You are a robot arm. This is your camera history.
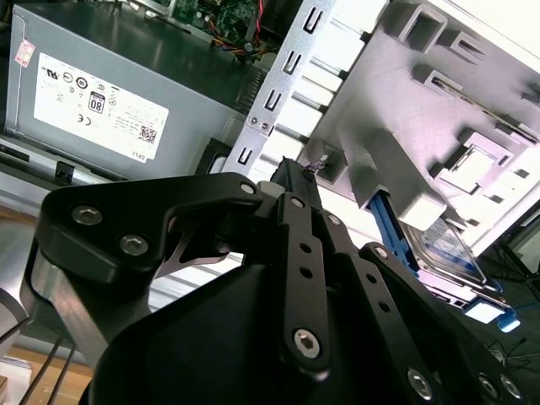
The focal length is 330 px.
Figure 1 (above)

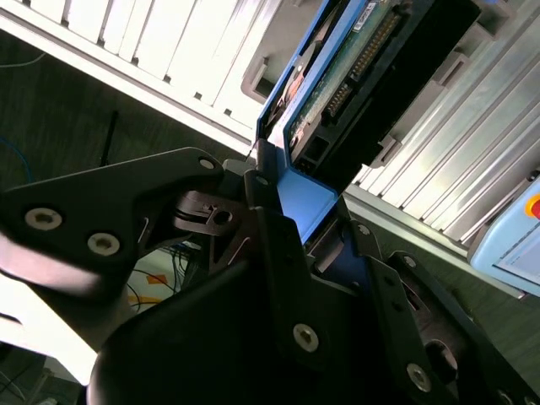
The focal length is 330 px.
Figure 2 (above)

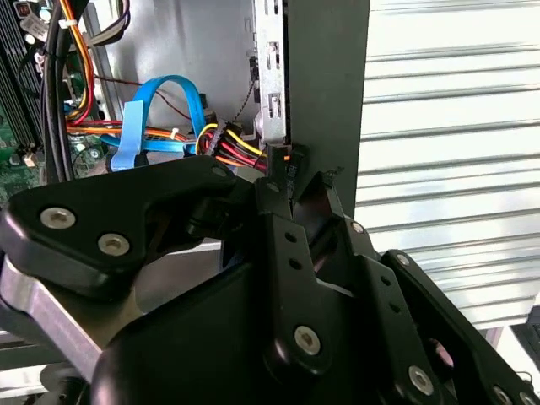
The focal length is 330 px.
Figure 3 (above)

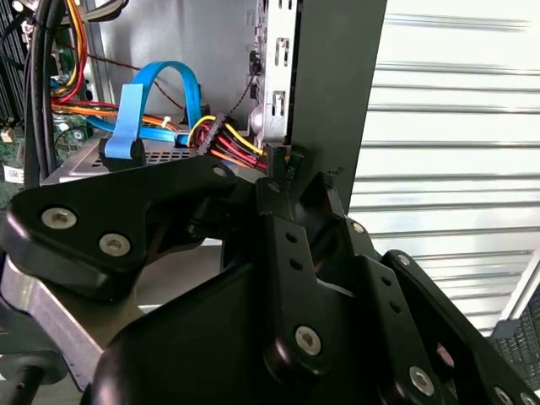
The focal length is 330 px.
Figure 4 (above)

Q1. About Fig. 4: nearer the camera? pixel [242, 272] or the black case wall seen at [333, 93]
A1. pixel [242, 272]

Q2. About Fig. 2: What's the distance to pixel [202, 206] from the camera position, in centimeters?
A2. roughly 10.6 centimetres

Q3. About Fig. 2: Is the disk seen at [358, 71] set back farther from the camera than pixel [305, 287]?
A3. yes

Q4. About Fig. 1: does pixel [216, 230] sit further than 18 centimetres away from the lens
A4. no

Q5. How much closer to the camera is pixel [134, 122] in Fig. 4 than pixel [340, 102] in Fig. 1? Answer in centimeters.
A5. 23.0 centimetres

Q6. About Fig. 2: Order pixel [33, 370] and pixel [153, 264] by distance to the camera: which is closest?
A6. pixel [153, 264]

